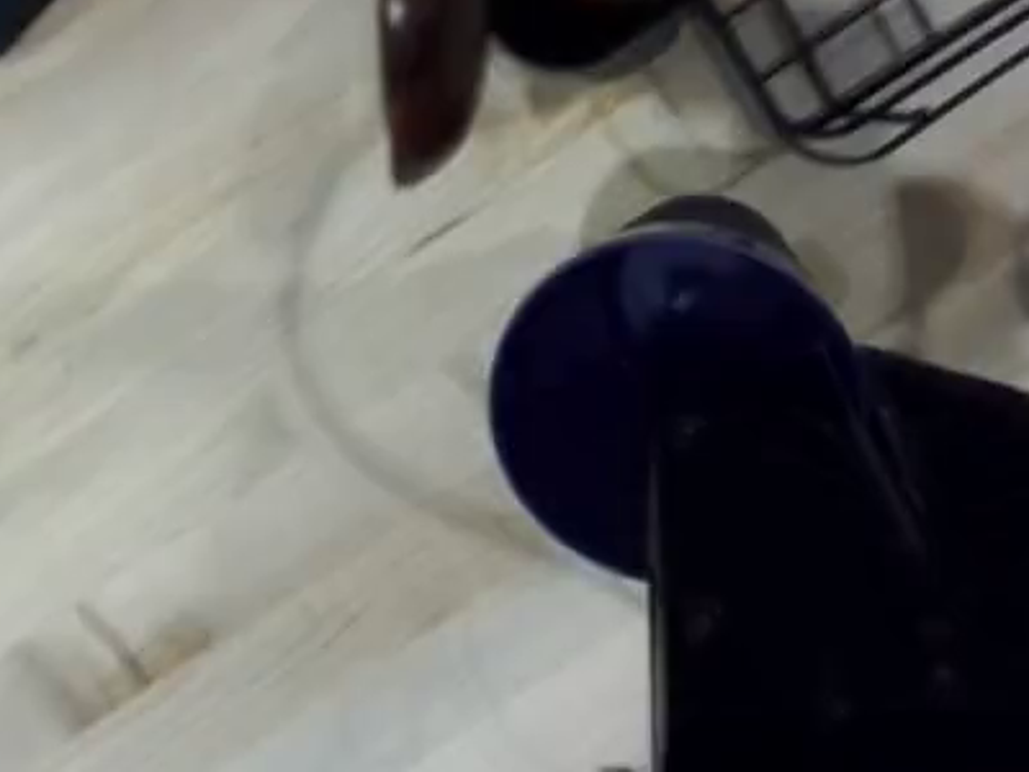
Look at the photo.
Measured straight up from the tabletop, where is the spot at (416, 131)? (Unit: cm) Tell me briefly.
Relative to the tabletop, the height of the spot at (416, 131) is 22.8 cm.
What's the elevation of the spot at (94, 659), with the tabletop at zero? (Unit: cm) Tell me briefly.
Measured up from the tabletop, the spot at (94, 659) is at 0.0 cm.
